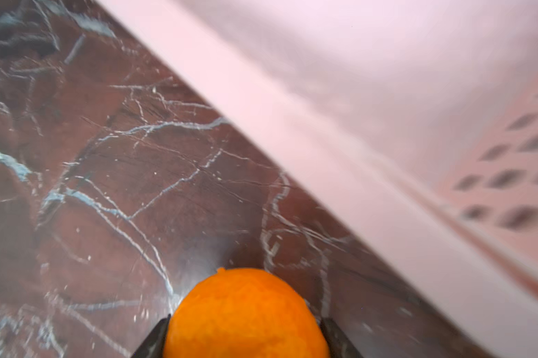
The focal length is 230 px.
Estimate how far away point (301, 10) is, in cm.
12.9
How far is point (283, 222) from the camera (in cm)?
12.6
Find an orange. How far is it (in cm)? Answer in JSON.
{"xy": [247, 349], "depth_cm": 6.7}
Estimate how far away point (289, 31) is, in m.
0.129
